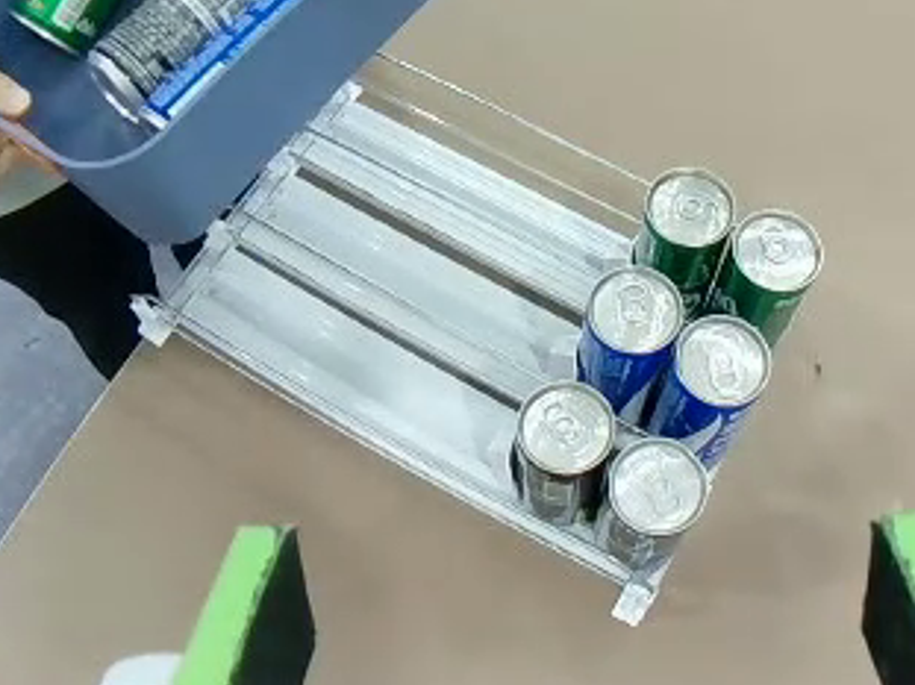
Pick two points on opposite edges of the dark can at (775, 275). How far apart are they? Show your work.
Physical size ≈ 4.8 cm
Endpoints: (731, 249), (805, 292)
Size in the image = √((805 − 731)² + (292 − 249)²) = 86 px
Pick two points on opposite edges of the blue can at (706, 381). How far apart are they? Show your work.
Physical size ≈ 4.6 cm
Endpoints: (674, 361), (749, 408)
Size in the image = √((749 − 674)² + (408 − 361)²) = 89 px
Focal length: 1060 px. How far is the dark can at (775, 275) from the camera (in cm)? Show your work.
Depth = focal length × physical size / size in the image = 1060 × 4.8 / 86 = 59.2 cm
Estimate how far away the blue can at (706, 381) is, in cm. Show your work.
Depth = focal length × physical size / size in the image = 1060 × 4.6 / 89 = 54.8 cm
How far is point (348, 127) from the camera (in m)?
0.765
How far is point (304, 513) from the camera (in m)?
0.630
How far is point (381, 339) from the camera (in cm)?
68.4
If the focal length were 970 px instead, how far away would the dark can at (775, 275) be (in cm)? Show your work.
Depth = focal length × physical size / size in the image = 970 × 4.8 / 86 = 54.1 cm
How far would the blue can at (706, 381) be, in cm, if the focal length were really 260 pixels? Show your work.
Depth = focal length × physical size / size in the image = 260 × 4.6 / 89 = 13.4 cm
